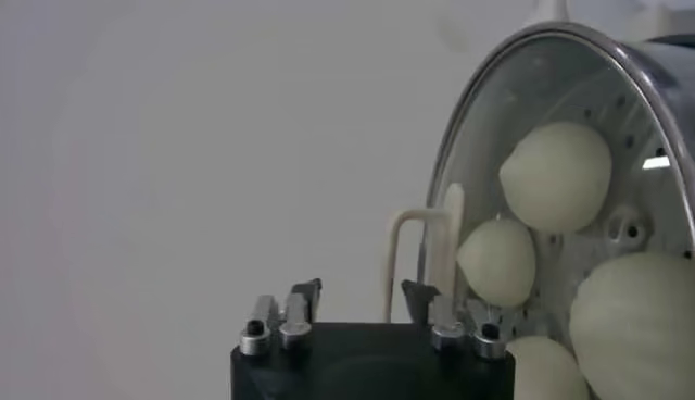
Relative to pixel x=671, y=383, how far back does pixel x=464, y=137 sit?
Answer:
Roughly 172mm
Depth estimate for pixel x=378, y=29, please.
Answer:
Roughly 579mm
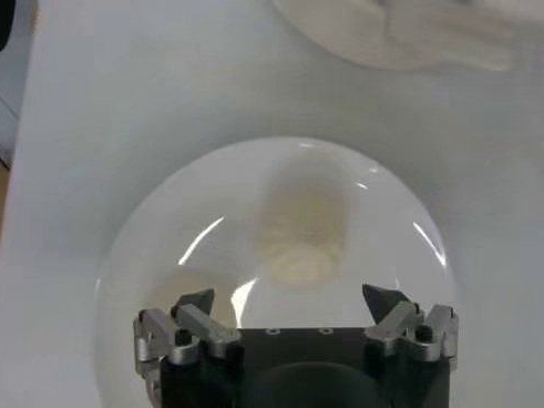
Depth estimate for pixel x=73, y=60, please.
Answer:
Roughly 287mm
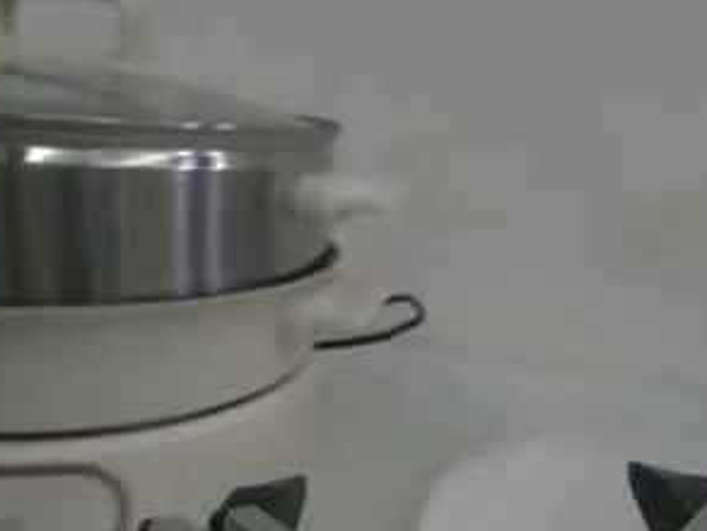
Depth estimate for pixel x=85, y=114, please.
Answer:
Roughly 335mm
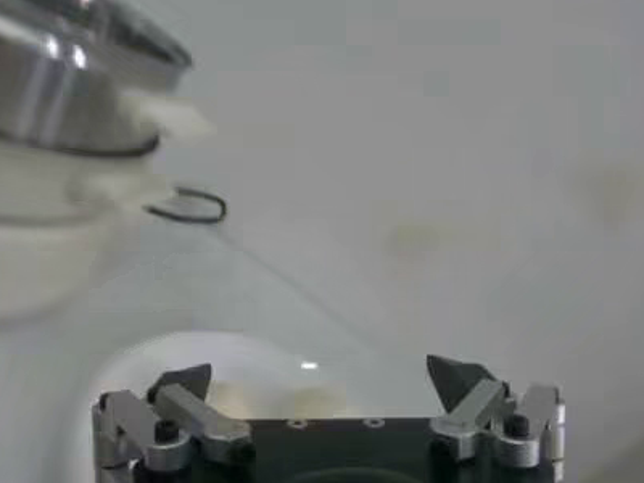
Depth estimate for pixel x=614, y=7, please.
Answer:
Roughly 558mm
